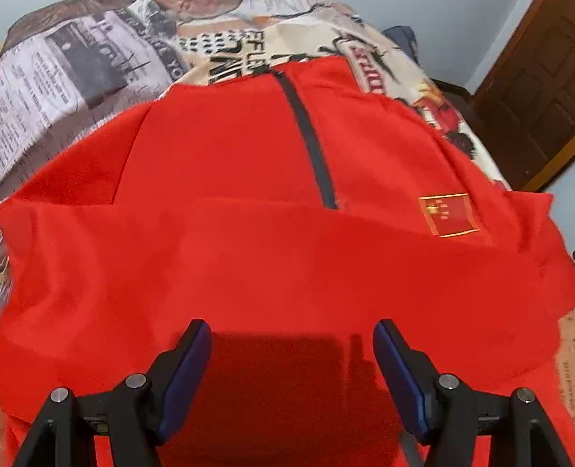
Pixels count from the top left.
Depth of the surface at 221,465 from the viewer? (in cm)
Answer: About 10 centimeters
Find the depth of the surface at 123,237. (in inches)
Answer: About 7 inches
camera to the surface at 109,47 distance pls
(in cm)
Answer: About 24 centimeters
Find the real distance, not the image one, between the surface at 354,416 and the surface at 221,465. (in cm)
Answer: About 7 centimeters
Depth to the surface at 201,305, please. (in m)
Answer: About 0.15 meters
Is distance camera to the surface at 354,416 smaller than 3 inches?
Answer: No
